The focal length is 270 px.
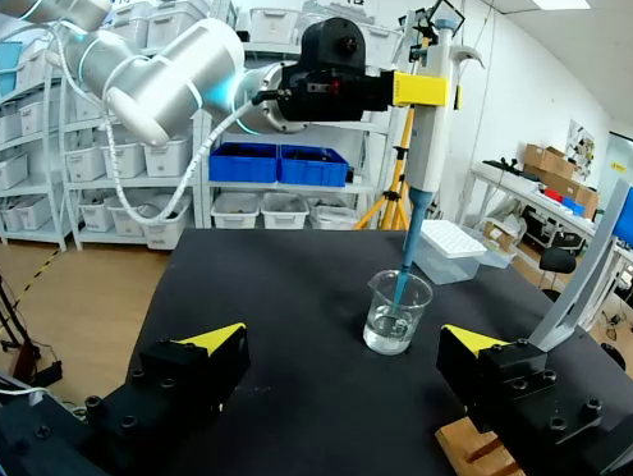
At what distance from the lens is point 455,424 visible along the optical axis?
0.184 meters

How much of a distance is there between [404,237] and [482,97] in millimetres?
2552

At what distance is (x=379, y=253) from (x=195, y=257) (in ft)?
1.086

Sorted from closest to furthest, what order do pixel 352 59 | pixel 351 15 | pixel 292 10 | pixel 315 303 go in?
pixel 352 59 → pixel 315 303 → pixel 292 10 → pixel 351 15

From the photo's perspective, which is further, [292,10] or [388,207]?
[388,207]

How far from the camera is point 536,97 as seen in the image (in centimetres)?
214.0

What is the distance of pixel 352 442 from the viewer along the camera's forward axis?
188 mm

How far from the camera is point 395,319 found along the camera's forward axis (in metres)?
0.257

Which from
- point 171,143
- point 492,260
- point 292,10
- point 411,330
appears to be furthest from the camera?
point 171,143

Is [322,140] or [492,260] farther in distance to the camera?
[322,140]

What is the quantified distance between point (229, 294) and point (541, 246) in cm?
346.2

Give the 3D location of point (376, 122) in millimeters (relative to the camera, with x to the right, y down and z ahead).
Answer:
(448, -895, 1911)

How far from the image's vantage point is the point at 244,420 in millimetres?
199

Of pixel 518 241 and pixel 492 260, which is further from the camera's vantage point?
pixel 518 241

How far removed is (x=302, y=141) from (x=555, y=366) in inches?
83.00

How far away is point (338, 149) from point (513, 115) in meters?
2.139

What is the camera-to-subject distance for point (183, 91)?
25.4cm

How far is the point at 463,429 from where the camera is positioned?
177mm

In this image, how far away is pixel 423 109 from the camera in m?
0.180

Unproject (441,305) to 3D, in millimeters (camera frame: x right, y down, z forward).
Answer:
(190, 104, 372)

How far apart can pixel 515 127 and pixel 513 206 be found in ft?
3.154

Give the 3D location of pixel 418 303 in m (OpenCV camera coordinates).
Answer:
(0.105, 0.069, 0.260)

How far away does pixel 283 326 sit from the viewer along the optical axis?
31.4 cm
